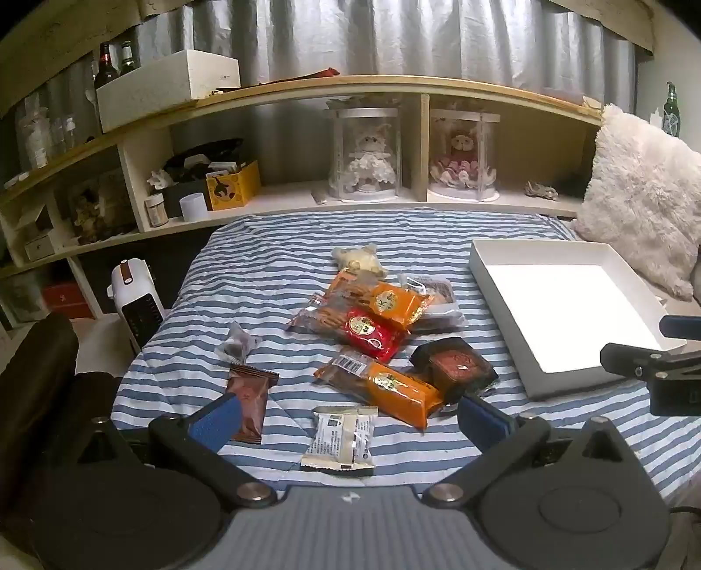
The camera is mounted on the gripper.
Q1. Which is closer to the camera if you compare point 318,439 and point 275,247? Tell me briefly.
A1. Point 318,439 is the nearer one.

Q2. Could you work out the distance between point 310,191 and point 189,159 (inches)? Round it. Tell me briefly.
A2. 14 in or so.

Q3. Tell me the distance from the viewpoint to point 189,159. Use inches. Round it. Tell me briefly.
A3. The camera is 28 in from point 189,159.

Q4. What's the camera's distance to point 159,105 (inches)? Round it. Tell me briefly.
A4. About 19 in from the camera.

Q5. What's the distance between point 275,247 and point 215,350 (inches)? Round it. Tell me briefly.
A5. That's roughly 10 in.

